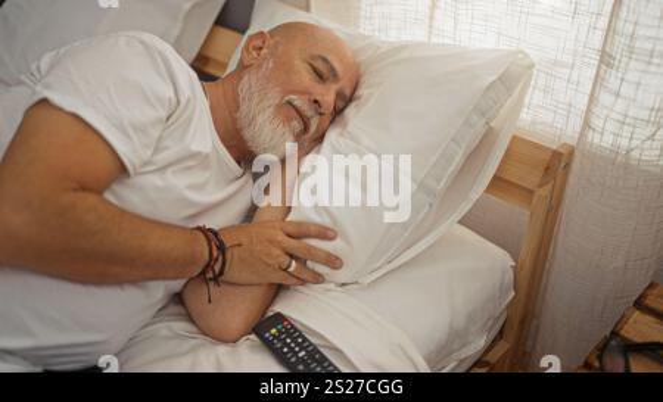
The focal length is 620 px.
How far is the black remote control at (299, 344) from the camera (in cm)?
94.6
